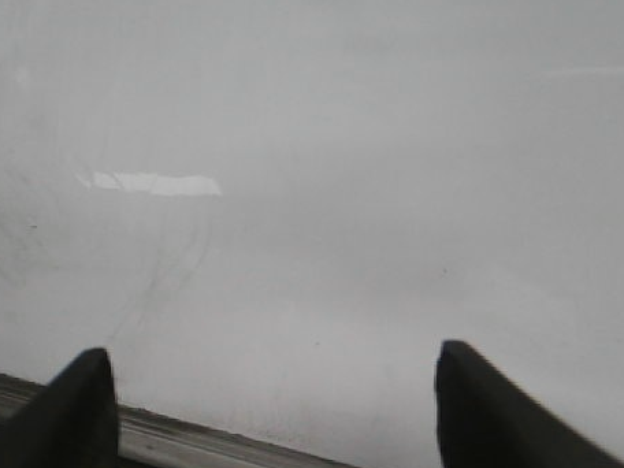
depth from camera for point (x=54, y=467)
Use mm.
81
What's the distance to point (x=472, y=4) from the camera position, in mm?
204
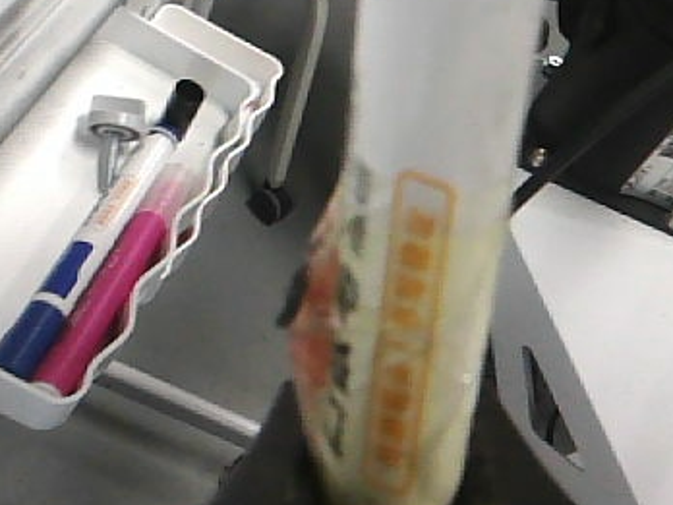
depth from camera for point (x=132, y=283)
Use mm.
398
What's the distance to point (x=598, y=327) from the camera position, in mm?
423
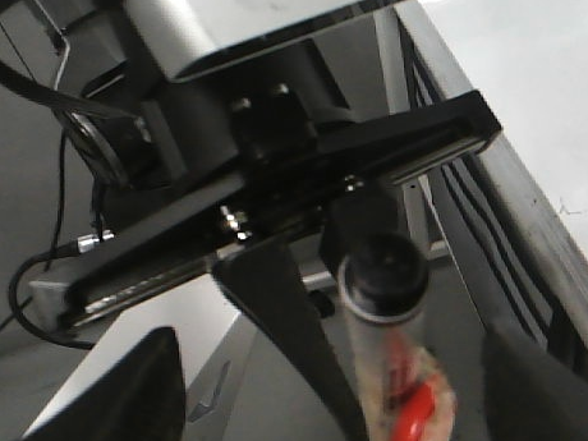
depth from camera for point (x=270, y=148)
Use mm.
168
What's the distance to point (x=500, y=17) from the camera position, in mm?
402
